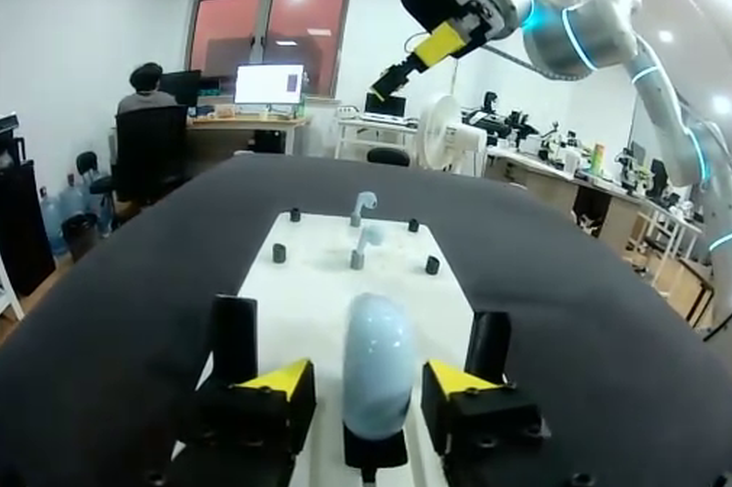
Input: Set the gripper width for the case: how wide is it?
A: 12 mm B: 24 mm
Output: B: 24 mm
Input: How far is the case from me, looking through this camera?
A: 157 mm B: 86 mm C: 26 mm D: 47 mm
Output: B: 86 mm
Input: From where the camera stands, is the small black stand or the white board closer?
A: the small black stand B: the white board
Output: A: the small black stand
